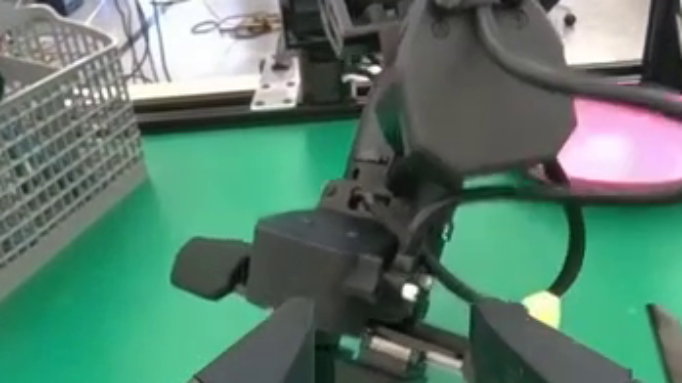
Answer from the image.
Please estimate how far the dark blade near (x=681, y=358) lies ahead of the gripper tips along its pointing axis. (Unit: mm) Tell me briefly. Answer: 204 mm along the approach axis.
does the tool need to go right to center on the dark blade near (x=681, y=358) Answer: yes
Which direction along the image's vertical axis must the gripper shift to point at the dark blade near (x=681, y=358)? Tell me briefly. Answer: Down, in the image.
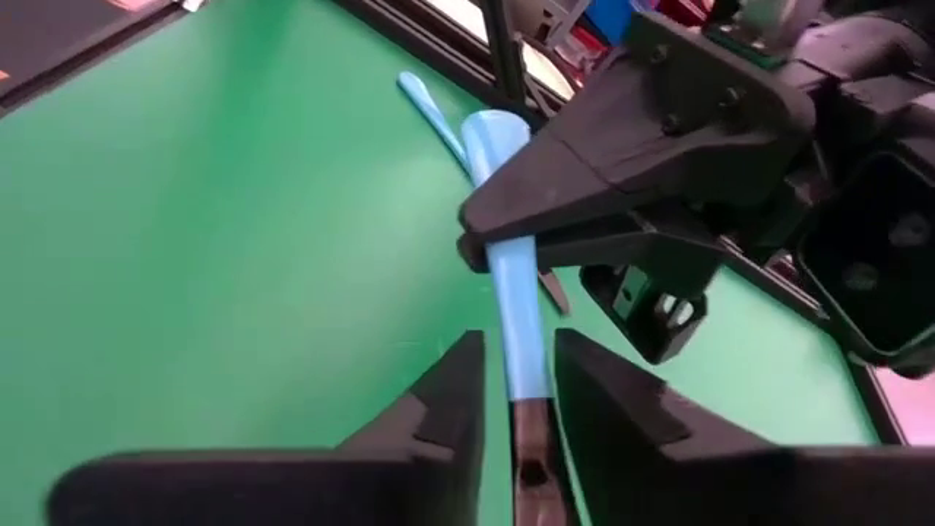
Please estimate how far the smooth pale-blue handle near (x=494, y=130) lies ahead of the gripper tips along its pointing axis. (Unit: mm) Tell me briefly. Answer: 38 mm along the approach axis.
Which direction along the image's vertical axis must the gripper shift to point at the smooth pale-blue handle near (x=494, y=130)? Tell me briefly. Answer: Up, in the image.
